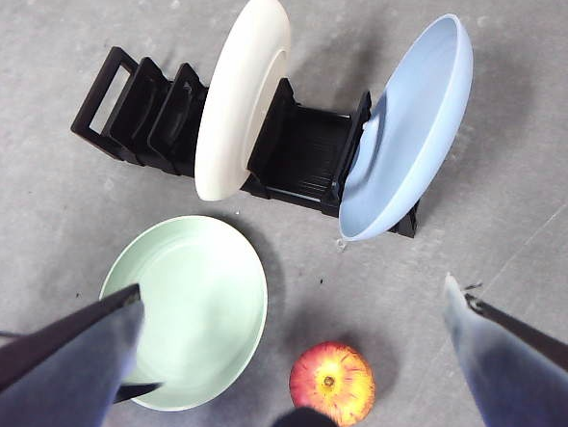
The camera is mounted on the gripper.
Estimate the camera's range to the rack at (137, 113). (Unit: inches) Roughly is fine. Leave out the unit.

20

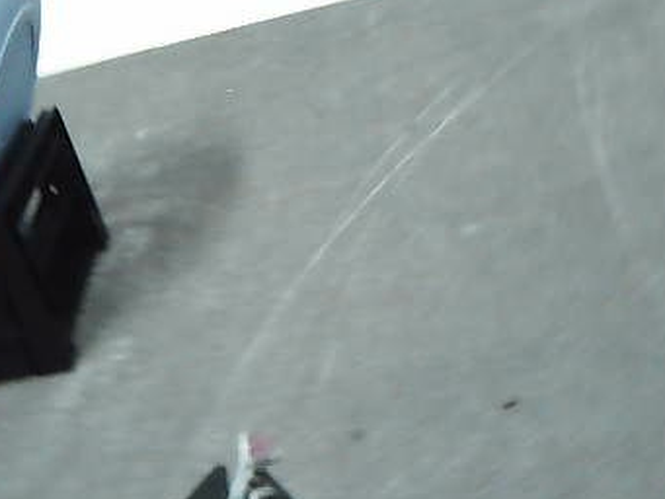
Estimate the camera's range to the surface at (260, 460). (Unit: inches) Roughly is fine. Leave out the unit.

12

